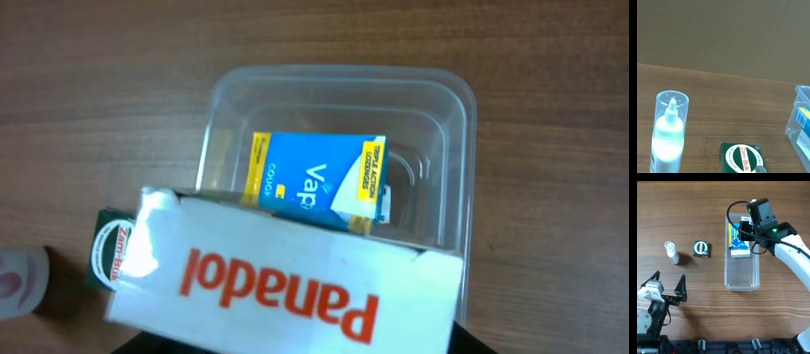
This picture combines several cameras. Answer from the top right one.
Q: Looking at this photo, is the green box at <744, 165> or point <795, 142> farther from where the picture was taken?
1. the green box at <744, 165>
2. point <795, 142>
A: 2
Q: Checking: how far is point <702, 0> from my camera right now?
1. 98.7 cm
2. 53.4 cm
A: 2
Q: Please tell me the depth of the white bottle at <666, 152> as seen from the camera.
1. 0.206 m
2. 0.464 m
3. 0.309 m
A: 1
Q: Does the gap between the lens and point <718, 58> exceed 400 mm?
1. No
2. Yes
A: 2
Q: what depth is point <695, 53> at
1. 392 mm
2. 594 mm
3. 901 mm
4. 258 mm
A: 2
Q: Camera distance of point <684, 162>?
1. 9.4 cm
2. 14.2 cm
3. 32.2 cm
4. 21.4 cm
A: 3
